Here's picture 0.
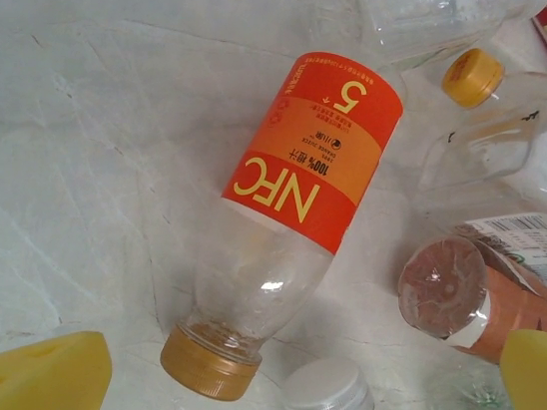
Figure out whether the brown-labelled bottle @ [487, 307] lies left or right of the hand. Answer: right
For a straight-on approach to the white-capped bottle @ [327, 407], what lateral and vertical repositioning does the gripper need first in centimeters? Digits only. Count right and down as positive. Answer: 1.0, 7.7
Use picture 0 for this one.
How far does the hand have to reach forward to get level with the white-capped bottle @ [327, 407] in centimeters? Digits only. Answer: 4.2
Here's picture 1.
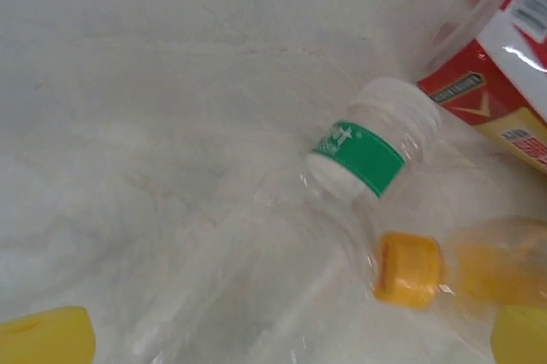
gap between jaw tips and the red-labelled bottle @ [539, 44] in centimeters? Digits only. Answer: 14.1
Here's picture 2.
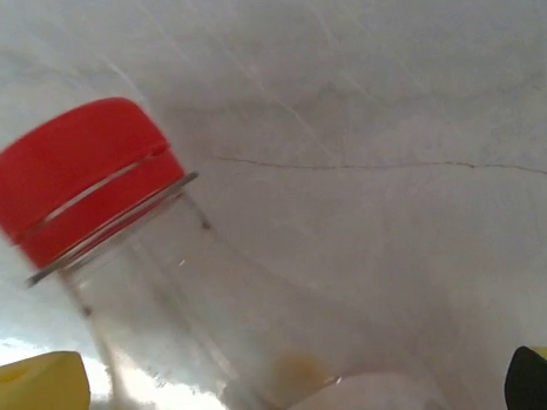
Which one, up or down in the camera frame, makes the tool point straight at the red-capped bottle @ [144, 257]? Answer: up
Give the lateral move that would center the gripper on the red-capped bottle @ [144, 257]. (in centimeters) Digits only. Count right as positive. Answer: -3.6
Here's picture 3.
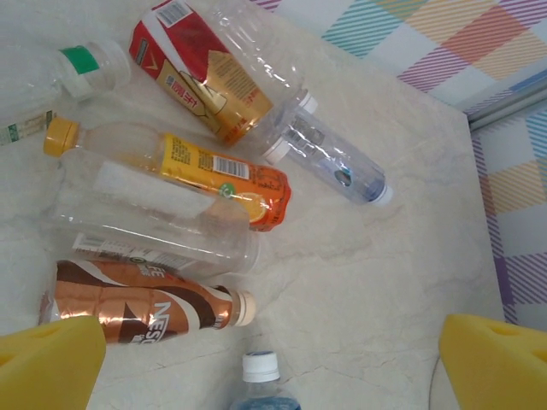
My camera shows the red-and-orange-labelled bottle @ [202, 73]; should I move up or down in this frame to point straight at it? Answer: up
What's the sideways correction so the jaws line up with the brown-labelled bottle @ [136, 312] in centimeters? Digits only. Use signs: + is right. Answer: -9.0
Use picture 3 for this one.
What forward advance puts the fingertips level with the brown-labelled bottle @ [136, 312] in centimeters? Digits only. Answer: 10.5
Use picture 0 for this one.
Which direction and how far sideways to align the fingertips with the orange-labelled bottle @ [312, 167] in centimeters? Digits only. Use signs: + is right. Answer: 0.4
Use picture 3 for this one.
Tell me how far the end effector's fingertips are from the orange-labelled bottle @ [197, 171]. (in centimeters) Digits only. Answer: 20.4
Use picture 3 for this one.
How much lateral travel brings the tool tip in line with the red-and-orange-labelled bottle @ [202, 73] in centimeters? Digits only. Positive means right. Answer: -6.1
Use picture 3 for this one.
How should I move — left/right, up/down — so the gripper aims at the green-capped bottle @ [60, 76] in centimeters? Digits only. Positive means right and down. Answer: -15.8, -5.0
